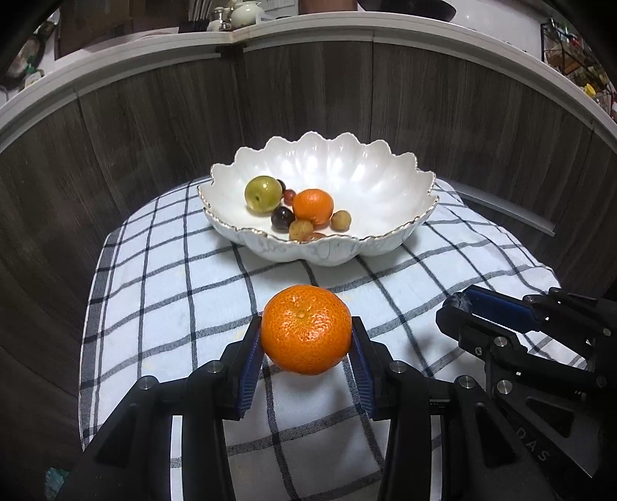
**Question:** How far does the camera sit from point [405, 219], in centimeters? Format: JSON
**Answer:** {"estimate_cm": 25.4}

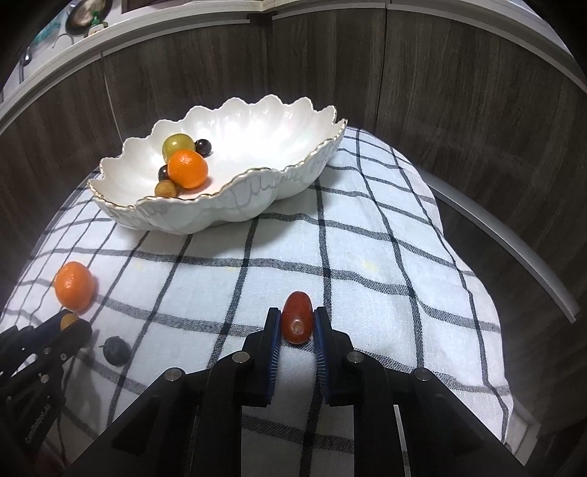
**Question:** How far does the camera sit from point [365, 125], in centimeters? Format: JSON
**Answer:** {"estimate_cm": 40.4}

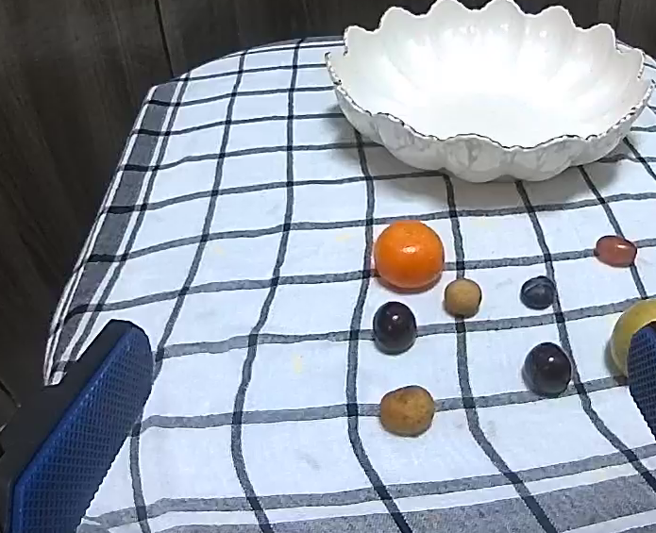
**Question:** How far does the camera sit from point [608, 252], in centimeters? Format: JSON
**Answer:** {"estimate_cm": 36.0}

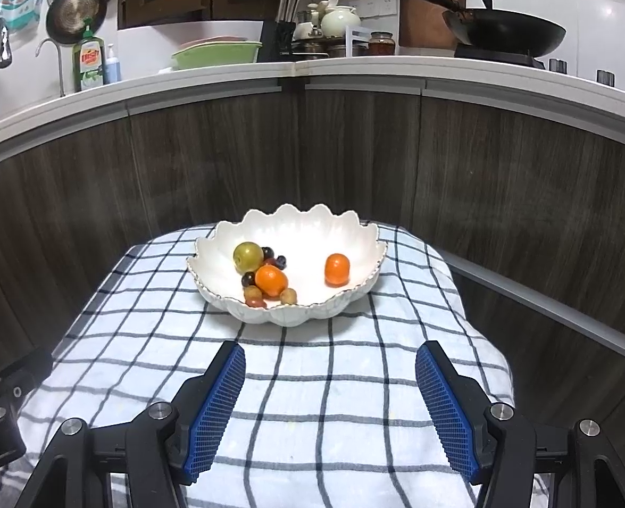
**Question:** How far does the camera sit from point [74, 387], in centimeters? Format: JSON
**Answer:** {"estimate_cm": 30.5}

